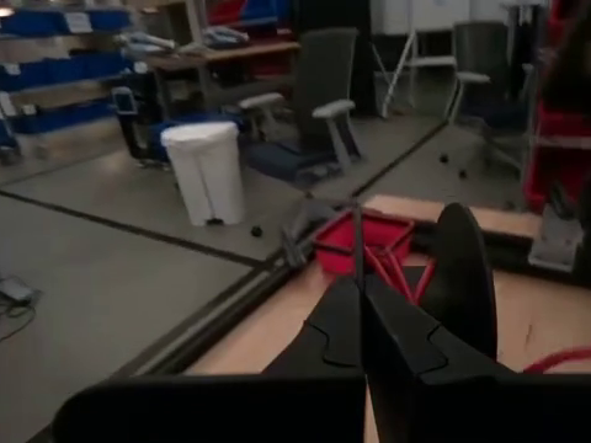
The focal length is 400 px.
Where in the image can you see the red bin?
(369,239)

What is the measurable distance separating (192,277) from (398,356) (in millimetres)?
2126

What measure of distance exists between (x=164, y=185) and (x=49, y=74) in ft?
8.409

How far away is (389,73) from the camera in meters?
4.642

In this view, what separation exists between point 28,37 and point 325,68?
14.353 ft

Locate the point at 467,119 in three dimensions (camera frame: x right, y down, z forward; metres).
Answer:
(1.157, -0.684, 2.590)

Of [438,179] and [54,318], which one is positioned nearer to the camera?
[54,318]

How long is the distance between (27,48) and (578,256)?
5.863 meters

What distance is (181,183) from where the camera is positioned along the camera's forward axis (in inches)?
100.29

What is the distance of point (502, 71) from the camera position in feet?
8.540

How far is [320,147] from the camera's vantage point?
2116mm

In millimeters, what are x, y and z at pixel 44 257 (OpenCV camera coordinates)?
(-1520, 222, 2545)

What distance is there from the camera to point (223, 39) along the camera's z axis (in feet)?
12.351

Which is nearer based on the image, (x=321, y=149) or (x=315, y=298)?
(x=315, y=298)

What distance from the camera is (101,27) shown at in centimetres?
510.8

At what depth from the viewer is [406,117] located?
14.736 feet

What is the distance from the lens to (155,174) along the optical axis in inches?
149.90

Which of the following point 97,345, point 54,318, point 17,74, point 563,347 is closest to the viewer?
point 563,347
